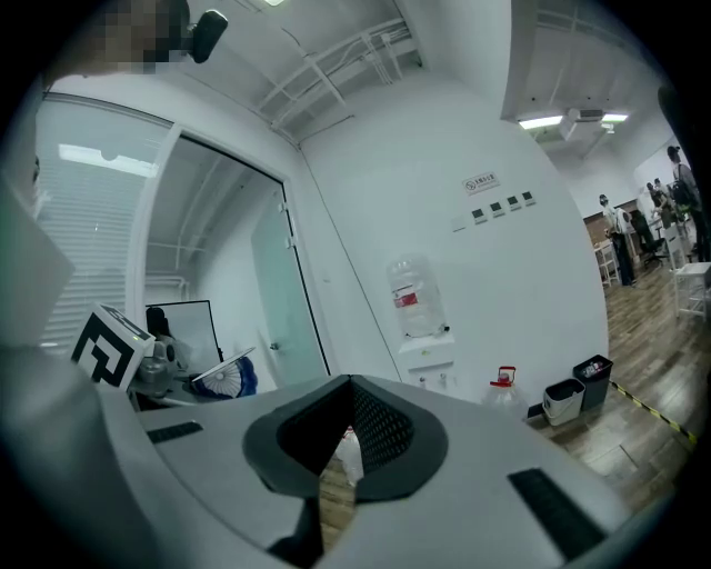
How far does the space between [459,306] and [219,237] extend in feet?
10.26

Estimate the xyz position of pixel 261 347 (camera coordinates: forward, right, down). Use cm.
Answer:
(165.3, -103.0, 67.3)

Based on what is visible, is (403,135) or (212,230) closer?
(403,135)

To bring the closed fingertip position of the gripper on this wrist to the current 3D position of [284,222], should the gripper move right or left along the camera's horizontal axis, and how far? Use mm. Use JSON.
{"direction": "left", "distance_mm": 517}

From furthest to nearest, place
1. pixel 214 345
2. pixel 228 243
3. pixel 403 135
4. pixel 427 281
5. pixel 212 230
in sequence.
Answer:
pixel 212 230
pixel 228 243
pixel 214 345
pixel 403 135
pixel 427 281

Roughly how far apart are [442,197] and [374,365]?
49.50 inches

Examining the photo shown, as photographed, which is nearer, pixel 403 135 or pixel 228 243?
pixel 403 135

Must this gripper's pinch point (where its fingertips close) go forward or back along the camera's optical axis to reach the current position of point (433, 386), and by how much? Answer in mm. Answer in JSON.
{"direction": "forward", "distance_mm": 679}

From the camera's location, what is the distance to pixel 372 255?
3.802 ft

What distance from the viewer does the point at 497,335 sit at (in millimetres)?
840

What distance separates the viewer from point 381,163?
111.5 centimetres

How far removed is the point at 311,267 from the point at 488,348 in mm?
1292

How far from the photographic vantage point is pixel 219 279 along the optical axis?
2.10m

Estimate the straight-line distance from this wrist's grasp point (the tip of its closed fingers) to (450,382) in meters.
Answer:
0.94

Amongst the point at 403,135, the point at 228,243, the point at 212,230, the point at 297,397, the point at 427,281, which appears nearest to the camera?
the point at 297,397

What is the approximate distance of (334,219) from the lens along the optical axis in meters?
1.27

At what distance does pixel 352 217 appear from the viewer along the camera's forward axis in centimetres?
121.3

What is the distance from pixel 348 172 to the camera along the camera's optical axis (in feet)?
4.02

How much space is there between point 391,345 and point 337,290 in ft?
1.85

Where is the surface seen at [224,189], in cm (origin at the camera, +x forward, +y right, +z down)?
(179.1, -180.5, -134.2)

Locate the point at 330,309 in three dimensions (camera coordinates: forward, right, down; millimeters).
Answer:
(1179, -176, 166)

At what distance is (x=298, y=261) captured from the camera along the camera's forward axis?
1.10m

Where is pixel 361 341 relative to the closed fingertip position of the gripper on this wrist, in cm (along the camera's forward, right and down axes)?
(109.0, 5.3, 35.5)

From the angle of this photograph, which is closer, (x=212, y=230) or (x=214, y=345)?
(x=214, y=345)

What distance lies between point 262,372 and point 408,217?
212.8 cm

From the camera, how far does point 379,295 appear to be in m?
1.14

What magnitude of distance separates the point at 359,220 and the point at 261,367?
185.6 cm
